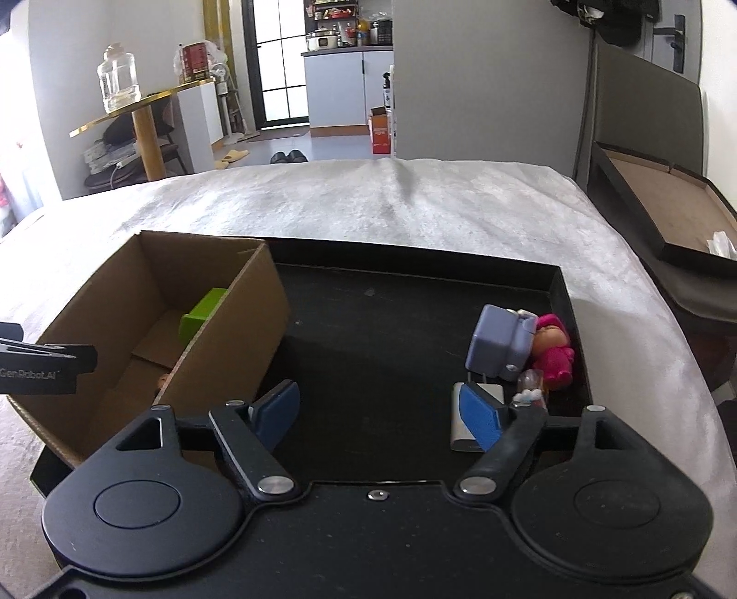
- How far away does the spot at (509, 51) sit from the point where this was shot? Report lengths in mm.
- It's roughly 1105 millimeters from the lens.
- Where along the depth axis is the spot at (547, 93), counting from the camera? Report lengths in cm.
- Close to 119.7 centimeters.
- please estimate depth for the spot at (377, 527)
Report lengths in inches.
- I'd say 1.9 inches.
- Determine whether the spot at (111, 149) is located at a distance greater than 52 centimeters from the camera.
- Yep.
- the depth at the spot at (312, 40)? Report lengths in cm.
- About 206.5 centimeters from the camera.
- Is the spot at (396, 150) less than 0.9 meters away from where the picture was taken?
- Nope.
